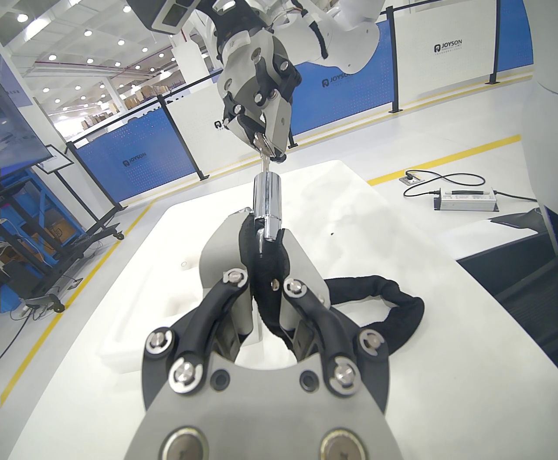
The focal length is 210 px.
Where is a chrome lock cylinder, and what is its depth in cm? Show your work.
Location: (267, 193)
Edge pixels: (253, 205), (281, 205)
Apparent span = 281 − 253 = 28 px
Actual span ≈ 1.7 cm
Distance from the camera = focal length × actual span / apparent span = 210 × 1.7 / 28 = 12.8 cm
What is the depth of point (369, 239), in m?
0.337
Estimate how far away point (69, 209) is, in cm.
259.0
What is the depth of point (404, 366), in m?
0.189
